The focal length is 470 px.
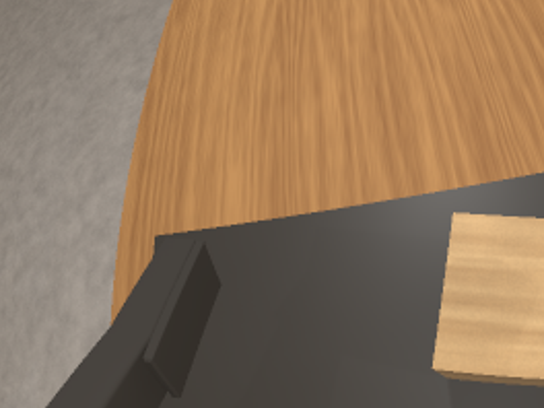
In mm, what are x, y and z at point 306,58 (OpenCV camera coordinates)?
(18, -85, 269)

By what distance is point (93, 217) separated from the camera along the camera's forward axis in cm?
122.2

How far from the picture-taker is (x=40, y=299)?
119.2 centimetres

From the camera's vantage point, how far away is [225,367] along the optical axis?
20.9 centimetres

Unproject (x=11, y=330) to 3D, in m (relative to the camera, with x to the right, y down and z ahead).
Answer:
(-0.767, 0.364, 1.200)

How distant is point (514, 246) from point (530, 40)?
0.478 ft

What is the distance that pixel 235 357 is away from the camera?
209 mm

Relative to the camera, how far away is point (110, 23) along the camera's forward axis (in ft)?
5.441

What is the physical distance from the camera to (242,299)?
0.219m

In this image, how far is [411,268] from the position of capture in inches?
7.53

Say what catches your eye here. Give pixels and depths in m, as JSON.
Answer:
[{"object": "block", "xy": [524, 301], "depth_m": 0.121}]

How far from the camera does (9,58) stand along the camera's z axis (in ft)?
6.443
